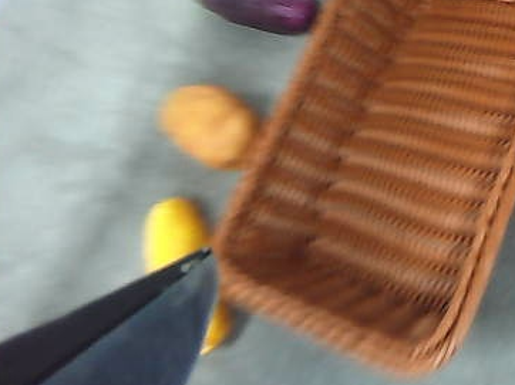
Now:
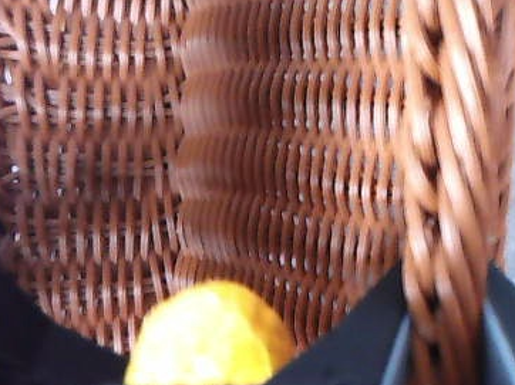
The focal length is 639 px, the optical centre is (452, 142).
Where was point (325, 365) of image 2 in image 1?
on the gripper
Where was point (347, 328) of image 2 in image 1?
on the gripper
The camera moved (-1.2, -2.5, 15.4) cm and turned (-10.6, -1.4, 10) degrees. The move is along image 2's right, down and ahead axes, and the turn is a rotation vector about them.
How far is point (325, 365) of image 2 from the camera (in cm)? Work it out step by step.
In image 1: it moves with the camera, so can't triangulate
Depth by eye: about 8.4 cm
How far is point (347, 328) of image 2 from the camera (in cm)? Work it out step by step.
In image 1: it moves with the camera, so can't triangulate
Depth by eye: about 9.5 cm
